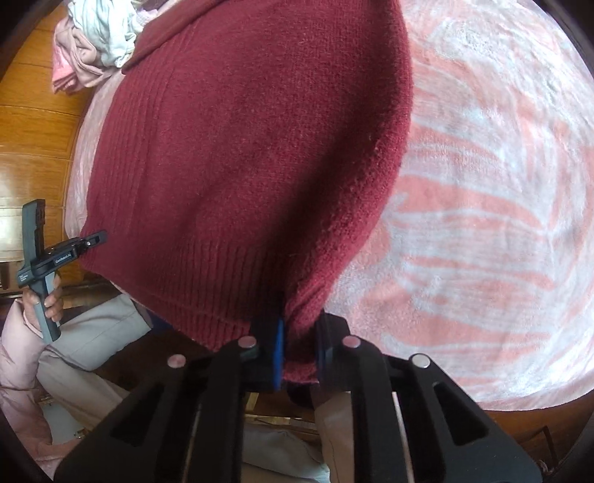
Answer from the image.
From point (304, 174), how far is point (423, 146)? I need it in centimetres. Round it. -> about 7 cm
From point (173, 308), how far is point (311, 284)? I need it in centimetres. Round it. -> about 13 cm
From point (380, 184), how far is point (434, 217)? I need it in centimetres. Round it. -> about 3 cm
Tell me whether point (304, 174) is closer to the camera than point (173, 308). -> yes
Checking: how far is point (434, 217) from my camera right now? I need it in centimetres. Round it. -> about 10 cm
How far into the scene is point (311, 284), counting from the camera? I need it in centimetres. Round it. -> about 10 cm
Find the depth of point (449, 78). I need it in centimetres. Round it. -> about 9 cm
